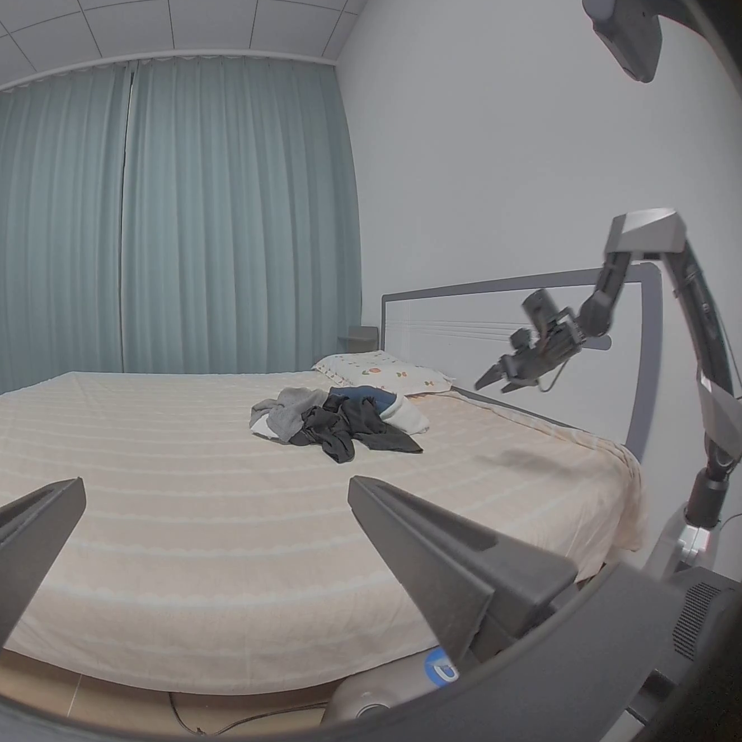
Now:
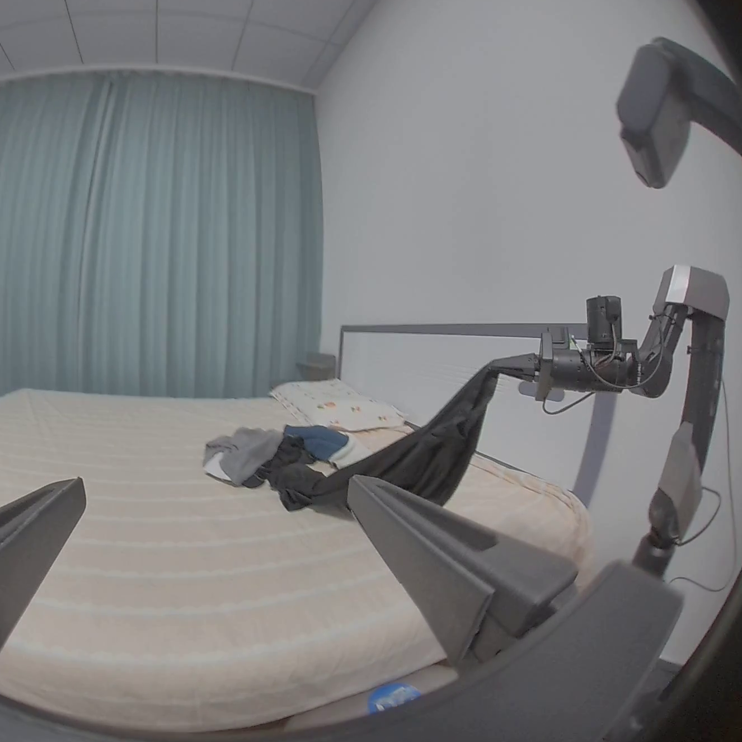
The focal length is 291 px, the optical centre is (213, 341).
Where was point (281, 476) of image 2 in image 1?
[328, 433]
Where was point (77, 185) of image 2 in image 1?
[109, 174]
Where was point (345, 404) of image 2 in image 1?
[390, 370]
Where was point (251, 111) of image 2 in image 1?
[274, 87]
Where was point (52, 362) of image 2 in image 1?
[97, 347]
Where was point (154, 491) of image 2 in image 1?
[202, 448]
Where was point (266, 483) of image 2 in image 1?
[313, 441]
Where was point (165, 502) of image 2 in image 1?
[214, 458]
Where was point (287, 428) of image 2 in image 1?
[333, 389]
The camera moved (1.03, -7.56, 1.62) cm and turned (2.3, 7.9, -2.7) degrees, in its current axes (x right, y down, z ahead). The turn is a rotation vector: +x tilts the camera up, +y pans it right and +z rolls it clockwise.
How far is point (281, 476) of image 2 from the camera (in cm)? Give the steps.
Match in image 1: (328, 433)
Lens distortion: too large to triangulate
Depth by eye ≈ 68.2 cm
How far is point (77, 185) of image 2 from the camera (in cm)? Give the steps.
Match in image 1: (109, 174)
Lens distortion: too large to triangulate
Depth by eye ≈ 175.8 cm
